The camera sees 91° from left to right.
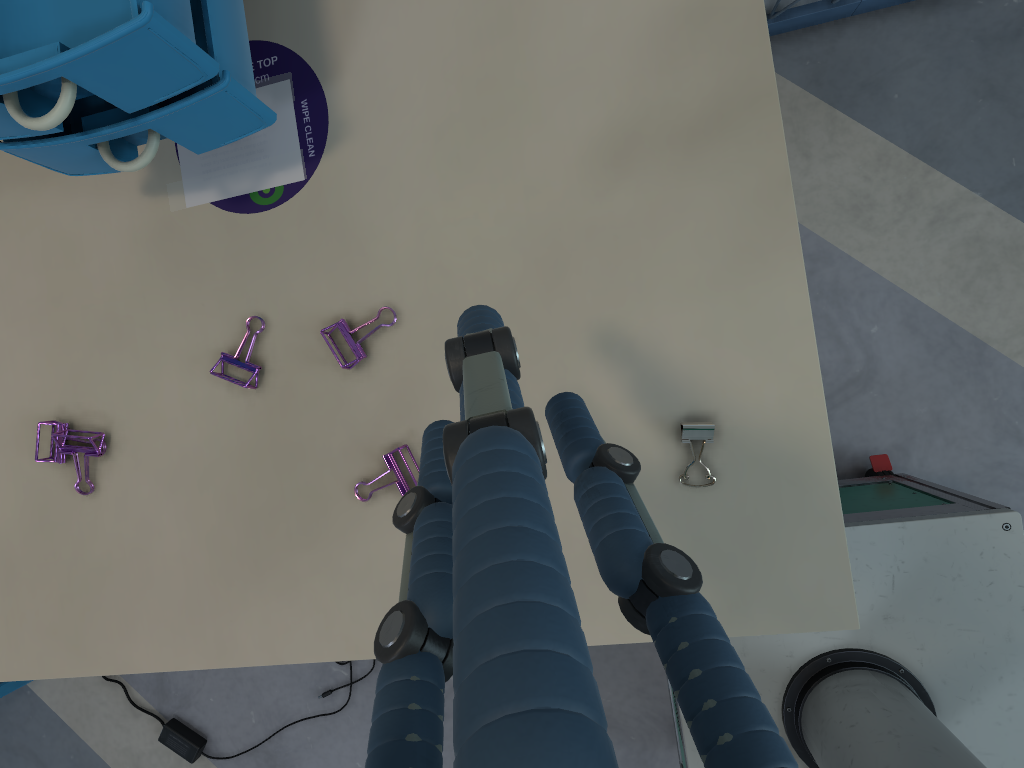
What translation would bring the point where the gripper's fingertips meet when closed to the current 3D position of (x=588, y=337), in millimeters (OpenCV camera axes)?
(56, -41, 162)

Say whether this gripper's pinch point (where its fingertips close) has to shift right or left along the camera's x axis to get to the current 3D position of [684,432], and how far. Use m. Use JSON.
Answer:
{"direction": "right", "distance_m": 0.114}

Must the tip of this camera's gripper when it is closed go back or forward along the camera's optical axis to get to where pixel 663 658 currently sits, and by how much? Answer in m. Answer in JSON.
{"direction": "back", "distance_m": 0.065}

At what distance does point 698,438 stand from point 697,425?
0.033 feet

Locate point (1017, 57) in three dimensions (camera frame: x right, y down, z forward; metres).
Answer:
(0.942, -0.609, 0.938)

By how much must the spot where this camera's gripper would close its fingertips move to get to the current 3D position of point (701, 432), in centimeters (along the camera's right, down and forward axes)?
(12.5, 2.1, 14.4)

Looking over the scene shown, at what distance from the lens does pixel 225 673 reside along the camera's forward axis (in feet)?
4.068

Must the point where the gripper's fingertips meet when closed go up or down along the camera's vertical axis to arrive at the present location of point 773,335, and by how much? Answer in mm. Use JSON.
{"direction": "up", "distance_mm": 40}

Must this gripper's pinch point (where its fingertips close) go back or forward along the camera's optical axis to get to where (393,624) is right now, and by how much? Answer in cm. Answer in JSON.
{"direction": "back", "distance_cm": 5.3}

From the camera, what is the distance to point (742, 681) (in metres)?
0.100

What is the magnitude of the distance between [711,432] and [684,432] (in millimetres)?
16

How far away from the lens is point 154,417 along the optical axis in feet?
1.294

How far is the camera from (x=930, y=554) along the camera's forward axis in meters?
0.692

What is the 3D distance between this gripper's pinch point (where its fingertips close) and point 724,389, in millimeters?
205

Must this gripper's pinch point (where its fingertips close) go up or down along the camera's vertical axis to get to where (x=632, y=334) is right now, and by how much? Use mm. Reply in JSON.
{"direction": "up", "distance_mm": 42}

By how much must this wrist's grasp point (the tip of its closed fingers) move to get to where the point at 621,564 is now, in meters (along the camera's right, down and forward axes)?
(0.031, 0.035, -0.052)

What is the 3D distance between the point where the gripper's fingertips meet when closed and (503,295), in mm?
185

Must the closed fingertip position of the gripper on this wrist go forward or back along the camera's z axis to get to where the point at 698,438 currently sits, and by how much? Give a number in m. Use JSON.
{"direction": "forward", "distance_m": 0.147}

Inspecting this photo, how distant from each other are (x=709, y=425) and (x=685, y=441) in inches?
0.71

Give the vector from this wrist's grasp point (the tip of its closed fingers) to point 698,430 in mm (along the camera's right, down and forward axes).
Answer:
(122, 20, 143)
